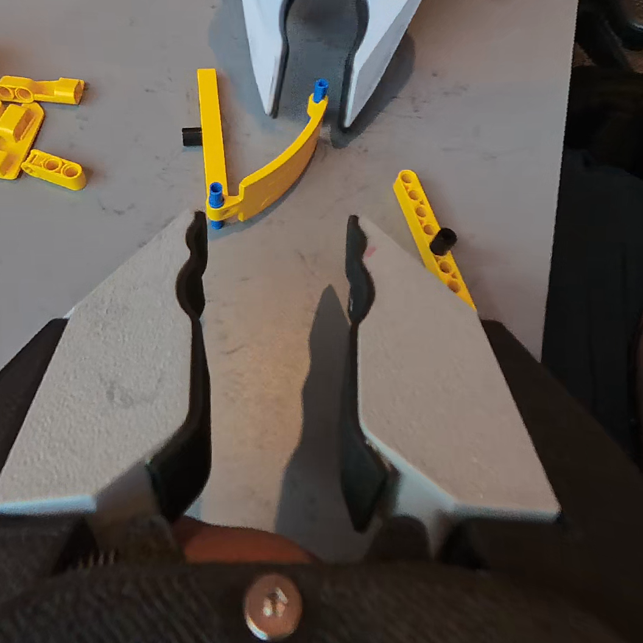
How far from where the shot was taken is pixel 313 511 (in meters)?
0.157

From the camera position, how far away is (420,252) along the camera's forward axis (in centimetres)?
19.2

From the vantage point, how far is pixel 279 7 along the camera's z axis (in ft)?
0.559

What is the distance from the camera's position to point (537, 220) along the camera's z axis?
207 mm

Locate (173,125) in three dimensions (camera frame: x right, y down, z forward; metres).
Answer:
(-0.063, -0.084, 0.194)

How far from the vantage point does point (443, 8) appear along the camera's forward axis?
24.4 centimetres

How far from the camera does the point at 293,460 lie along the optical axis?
161 mm

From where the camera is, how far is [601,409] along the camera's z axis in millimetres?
292

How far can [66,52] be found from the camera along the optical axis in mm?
197

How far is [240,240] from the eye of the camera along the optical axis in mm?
182
